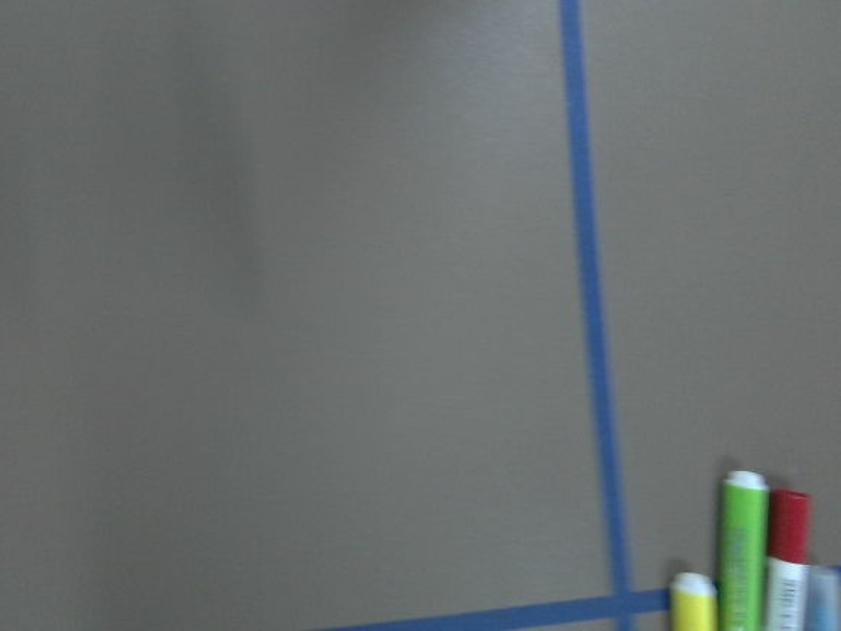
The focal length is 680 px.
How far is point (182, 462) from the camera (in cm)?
28.5
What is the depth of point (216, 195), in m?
0.289
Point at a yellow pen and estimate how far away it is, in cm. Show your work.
Pixel: (692, 590)
Opposite edges: (671, 601), (715, 601)
Size in the image = 715 - 671 = 44 px
True size ≈ 2.0 cm
Depth = focal length * true size / size in the image = 680 * 2.0 / 44 = 30.9 cm
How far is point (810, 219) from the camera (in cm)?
33.1
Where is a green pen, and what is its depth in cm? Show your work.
Pixel: (744, 487)
Opposite edges: (721, 550), (765, 552)
Size in the image = sqrt((765 - 721)^2 + (552 - 550)^2) = 44 px
True size ≈ 1.9 cm
Depth = focal length * true size / size in the image = 680 * 1.9 / 44 = 29.4 cm
